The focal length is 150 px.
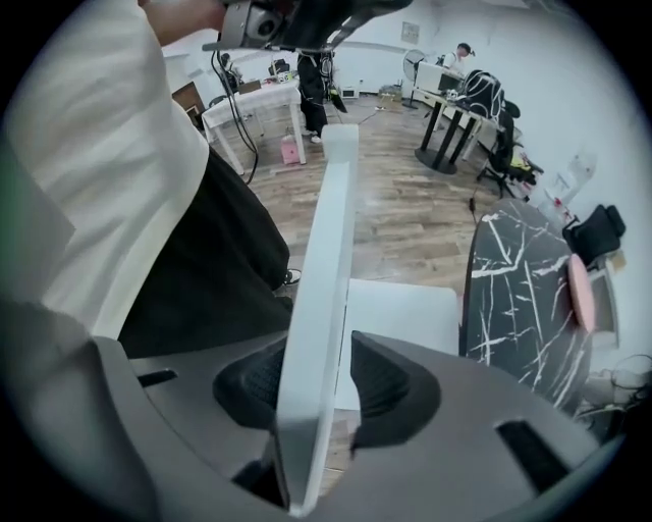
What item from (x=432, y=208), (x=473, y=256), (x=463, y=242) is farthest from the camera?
(x=432, y=208)

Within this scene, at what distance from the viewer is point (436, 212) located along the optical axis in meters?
1.11

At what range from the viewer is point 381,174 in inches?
51.79

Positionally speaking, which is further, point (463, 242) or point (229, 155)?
point (229, 155)

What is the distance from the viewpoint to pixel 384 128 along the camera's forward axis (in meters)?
1.81

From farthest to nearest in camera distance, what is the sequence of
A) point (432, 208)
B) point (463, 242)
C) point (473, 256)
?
point (432, 208)
point (463, 242)
point (473, 256)

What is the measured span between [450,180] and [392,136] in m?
1.04

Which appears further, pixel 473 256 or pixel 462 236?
pixel 462 236

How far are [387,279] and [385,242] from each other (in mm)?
268

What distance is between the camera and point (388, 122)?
1.93 metres

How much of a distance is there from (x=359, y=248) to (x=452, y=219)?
888mm

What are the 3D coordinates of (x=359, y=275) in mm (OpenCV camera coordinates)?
(185, 96, 928)

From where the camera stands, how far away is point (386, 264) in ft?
3.12

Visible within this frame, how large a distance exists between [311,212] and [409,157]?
1.36 meters

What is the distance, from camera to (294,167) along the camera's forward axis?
1415mm

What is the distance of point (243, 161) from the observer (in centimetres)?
156.7

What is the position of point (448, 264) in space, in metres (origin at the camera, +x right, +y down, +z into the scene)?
(0.839, 0.031, 0.924)

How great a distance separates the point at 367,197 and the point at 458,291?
0.97 metres

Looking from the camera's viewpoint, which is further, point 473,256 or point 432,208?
point 432,208

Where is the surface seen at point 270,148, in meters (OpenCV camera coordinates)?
(-0.750, -1.438, 1.667)

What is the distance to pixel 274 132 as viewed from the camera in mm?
1929

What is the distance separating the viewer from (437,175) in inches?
52.07

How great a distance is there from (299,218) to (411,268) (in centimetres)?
86.3
